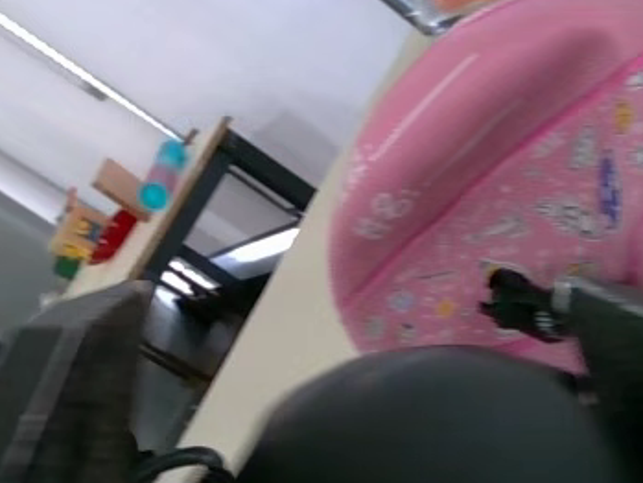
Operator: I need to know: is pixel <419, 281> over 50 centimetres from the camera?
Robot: no
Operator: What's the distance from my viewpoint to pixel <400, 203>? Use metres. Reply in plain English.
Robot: Looking through the camera, pixel <400, 203> is about 0.279 metres away.
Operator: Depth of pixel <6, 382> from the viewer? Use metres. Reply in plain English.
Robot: Seen from the camera, pixel <6, 382> lies at a depth of 0.069 metres.
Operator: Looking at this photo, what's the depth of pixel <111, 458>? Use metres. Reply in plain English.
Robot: The z-distance from the camera to pixel <111, 458> is 0.080 metres.
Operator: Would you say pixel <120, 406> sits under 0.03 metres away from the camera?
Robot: no
